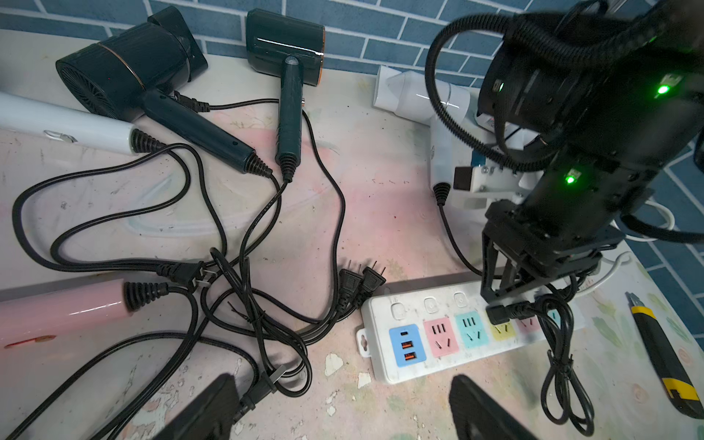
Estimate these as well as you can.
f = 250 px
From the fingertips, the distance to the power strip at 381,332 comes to 16 cm.
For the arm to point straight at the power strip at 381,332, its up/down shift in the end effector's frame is 10 cm down.
